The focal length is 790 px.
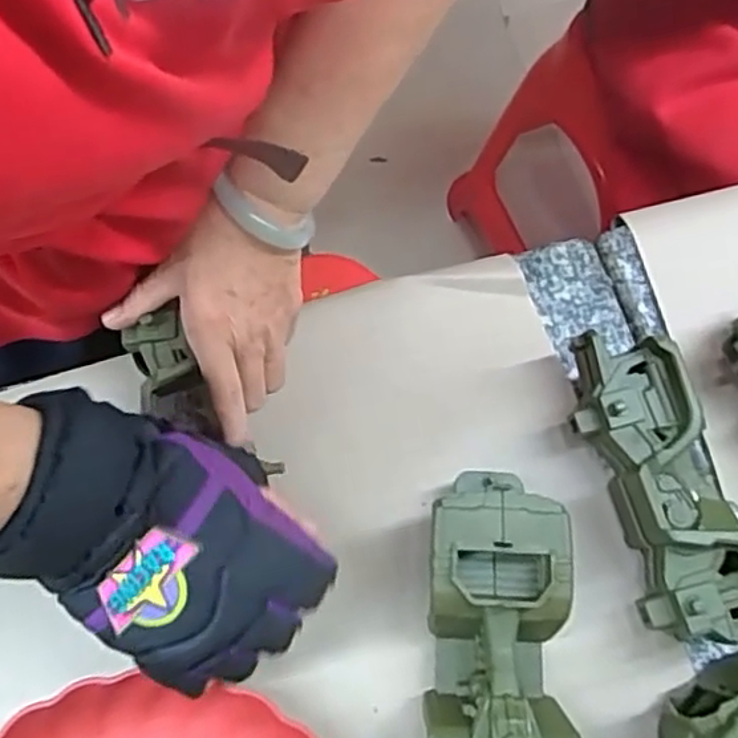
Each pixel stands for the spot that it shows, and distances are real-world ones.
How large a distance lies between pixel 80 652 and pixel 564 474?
0.32 metres

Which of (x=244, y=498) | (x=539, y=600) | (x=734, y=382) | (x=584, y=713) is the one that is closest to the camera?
(x=244, y=498)

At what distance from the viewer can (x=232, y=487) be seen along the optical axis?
1.267 feet

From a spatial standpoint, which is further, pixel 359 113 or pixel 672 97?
pixel 672 97

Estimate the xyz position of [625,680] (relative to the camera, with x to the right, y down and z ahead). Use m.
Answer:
(0.154, 0.184, 0.493)

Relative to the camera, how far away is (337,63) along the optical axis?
1.237 ft

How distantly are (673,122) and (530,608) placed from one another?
544 millimetres

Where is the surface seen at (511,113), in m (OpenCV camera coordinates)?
(0.200, -0.361, 1.084)

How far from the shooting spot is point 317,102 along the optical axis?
38.7 centimetres

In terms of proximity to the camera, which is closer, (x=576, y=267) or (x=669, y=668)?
(x=669, y=668)

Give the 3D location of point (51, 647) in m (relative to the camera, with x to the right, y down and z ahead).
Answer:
(-0.195, 0.168, 0.496)

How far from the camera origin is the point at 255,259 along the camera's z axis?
1.416ft

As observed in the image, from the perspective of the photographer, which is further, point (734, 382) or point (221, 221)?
point (734, 382)

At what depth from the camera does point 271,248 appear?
0.44 meters

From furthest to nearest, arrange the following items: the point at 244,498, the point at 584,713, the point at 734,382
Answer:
the point at 734,382 > the point at 584,713 > the point at 244,498

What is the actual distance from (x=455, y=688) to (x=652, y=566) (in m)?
0.13

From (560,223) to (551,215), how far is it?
0.03 meters

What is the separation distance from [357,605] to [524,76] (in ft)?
2.55

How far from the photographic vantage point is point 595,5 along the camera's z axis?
2.793 feet

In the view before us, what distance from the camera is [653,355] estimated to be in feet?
1.58

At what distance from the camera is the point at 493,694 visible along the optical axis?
423 millimetres

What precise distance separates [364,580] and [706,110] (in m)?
0.56

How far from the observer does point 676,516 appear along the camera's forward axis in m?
0.47
